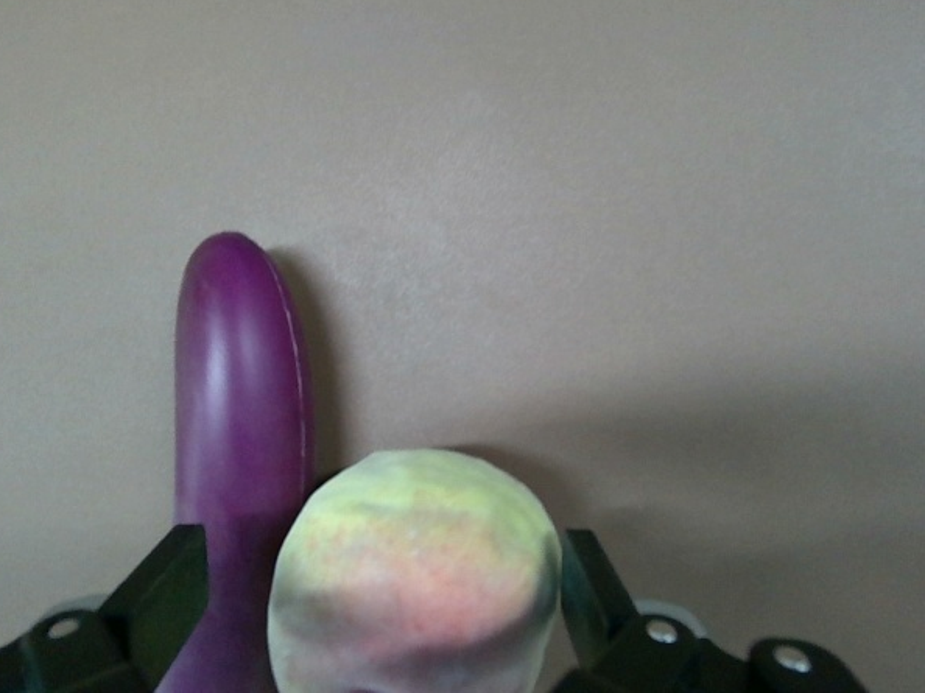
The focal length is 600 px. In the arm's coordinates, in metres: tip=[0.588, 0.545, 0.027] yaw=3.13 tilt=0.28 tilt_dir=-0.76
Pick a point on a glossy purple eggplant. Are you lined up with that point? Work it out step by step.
Glossy purple eggplant: at (242, 415)
Spot straight below the gripper: (391, 541)
Error right in the image ≈ -0.041 m
Error up in the image ≈ 0.035 m
Image right, in the arm's axes = (cos(yaw), sin(yaw)) = (cos(3.13), sin(3.13)) = (-1.000, 0.012)
Image up, in the arm's axes = (-sin(yaw), cos(yaw)) = (-0.012, -1.000)
Move = error right × image right + error up × image up = -0.041 × (-1.000, 0.012) + 0.035 × (-0.012, -1.000) = (0.041, -0.035) m
Goal = tip + move = (0.588, 0.545) + (0.041, -0.035) = (0.629, 0.510) m
Distance to move = √(0.041² + (-0.035)²) = 0.054 m
Lined up (within 0.02 m)? 0.054 ≥ 0.02, so no
